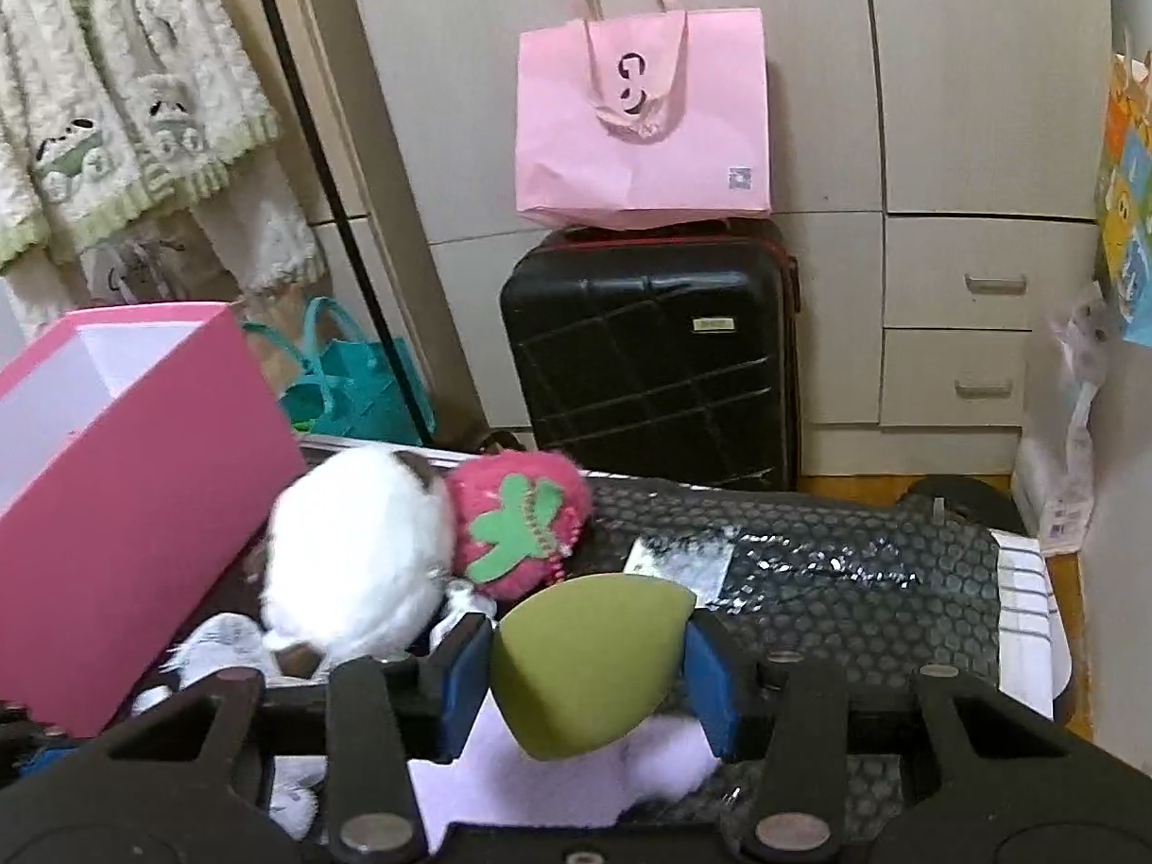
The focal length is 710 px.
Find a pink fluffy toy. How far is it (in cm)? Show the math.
Position in the image: (523, 508)
Edge pixels: (457, 531), (585, 521)
Size in the image = √((585 − 457)² + (531 − 521)²) = 128 px
Actual size ≈ 5.1 cm
Depth = focal length × actual size / size in the image = 710 × 5.1 / 128 = 28.3 cm
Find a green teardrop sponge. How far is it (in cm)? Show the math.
Position in the image: (585, 662)
Edge pixels: (497, 703), (691, 612)
Size in the image = √((691 − 497)² + (703 − 612)²) = 214 px
Actual size ≈ 4.5 cm
Depth = focal length × actual size / size in the image = 710 × 4.5 / 214 = 14.9 cm
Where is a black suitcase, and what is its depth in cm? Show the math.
Position in the image: (653, 345)
Edge pixels: (514, 356), (796, 355)
Size in the image = √((796 − 514)² + (356 − 355)²) = 282 px
Actual size ≈ 35.9 cm
Depth = focal length × actual size / size in the image = 710 × 35.9 / 282 = 90.4 cm
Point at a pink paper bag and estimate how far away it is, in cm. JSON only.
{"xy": [643, 115], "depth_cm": 75.5}
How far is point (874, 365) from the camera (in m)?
1.032
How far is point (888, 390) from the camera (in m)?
1.056
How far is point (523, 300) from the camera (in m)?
0.856
